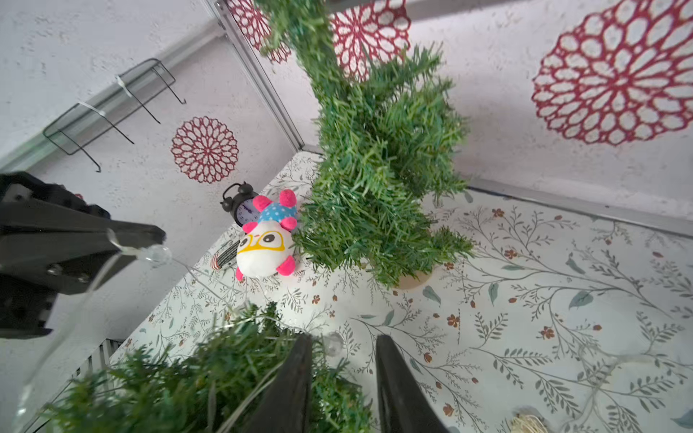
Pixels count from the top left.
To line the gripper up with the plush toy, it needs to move 160 millimetres left.
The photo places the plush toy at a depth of 487 millimetres.
